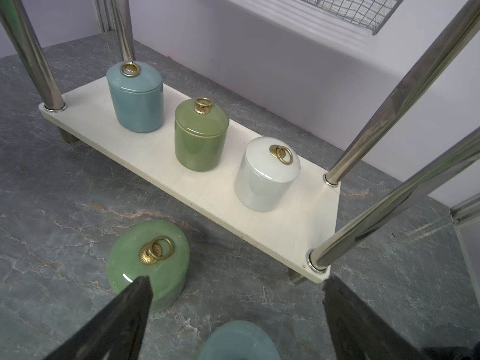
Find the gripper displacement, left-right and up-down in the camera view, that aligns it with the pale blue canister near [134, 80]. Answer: 14.3cm left / 7.3cm up
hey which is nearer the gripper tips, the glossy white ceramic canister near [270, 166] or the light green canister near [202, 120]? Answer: The glossy white ceramic canister
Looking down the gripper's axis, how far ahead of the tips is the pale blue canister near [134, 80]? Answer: 24.2cm
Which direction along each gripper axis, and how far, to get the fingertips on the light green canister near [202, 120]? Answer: 4.5cm left / 2.9cm up / 20.6cm forward
